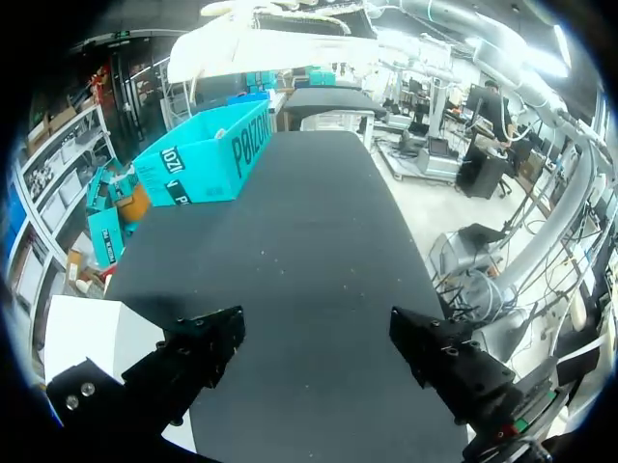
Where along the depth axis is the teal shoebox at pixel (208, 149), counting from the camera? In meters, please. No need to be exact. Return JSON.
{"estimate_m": 0.34}
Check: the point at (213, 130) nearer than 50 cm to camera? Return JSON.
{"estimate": false}
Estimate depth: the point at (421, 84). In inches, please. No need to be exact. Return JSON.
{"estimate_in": 92}
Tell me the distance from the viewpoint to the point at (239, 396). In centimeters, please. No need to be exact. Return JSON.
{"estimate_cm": 19}
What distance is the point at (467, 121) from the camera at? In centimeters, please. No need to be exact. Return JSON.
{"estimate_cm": 137}
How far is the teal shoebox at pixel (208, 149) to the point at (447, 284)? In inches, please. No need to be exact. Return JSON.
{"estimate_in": 46}
